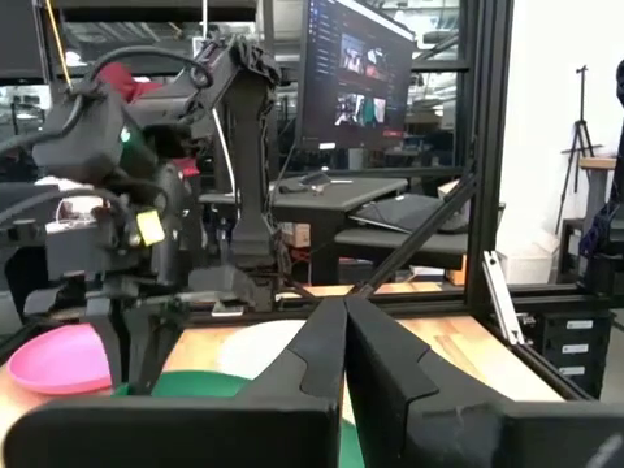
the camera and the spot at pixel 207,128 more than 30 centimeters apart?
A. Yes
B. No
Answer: A
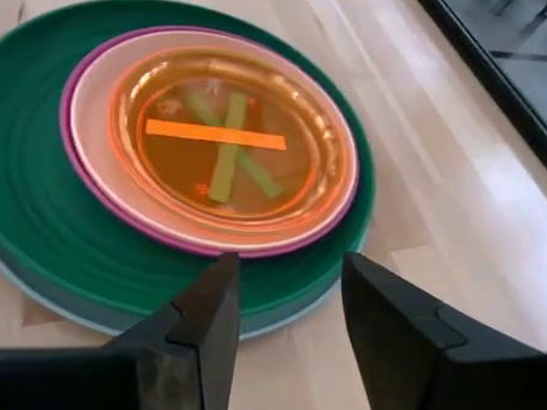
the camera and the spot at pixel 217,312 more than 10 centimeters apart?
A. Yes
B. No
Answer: B
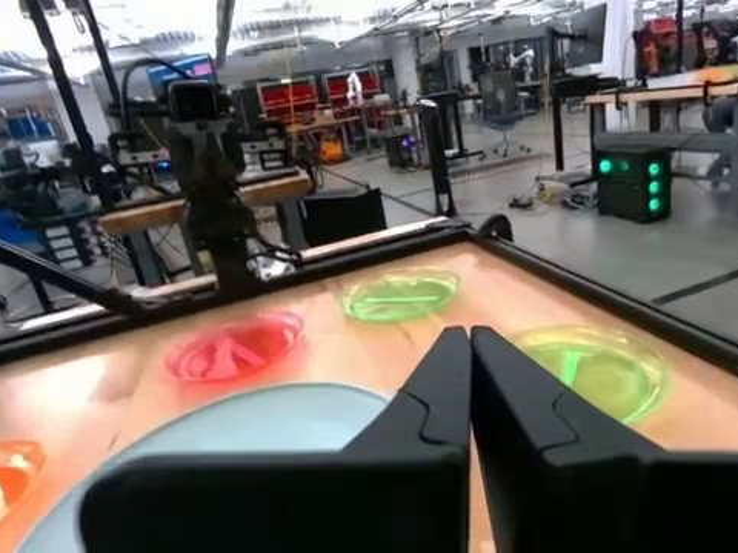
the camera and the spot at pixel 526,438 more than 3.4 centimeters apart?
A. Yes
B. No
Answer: A
